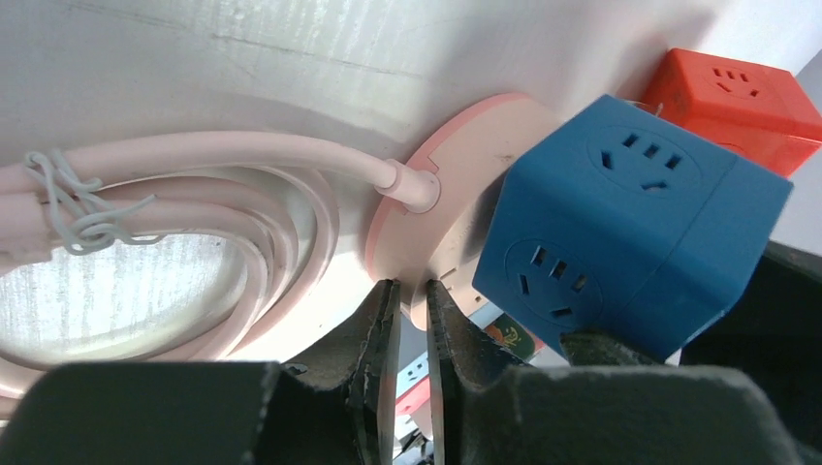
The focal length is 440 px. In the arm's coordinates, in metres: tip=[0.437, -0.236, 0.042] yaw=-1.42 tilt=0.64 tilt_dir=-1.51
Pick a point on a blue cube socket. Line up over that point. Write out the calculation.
Blue cube socket: pixel (638, 212)
Where the gripper would land: (385, 250)
Offset right in the picture ≈ 0.042 m
Offset up in the picture ≈ 0.046 m
Picture right, in the arm's axes = (cos(yaw), sin(yaw)) = (cos(-1.42), sin(-1.42)) = (0.150, -0.989)
Picture up, in the arm's axes = (-sin(yaw), cos(yaw)) = (0.989, 0.150)
Move = offset right * picture right + offset up * picture up = 0.042 * (0.150, -0.989) + 0.046 * (0.989, 0.150) = (0.052, -0.035) m
Target = tip + move = (0.437, -0.236) + (0.052, -0.035) = (0.489, -0.271) m
Distance to move = sqrt(0.052^2 + (-0.035)^2) = 0.063 m
Lined up already (within 0.02 m)? 0.063 >= 0.02, so no
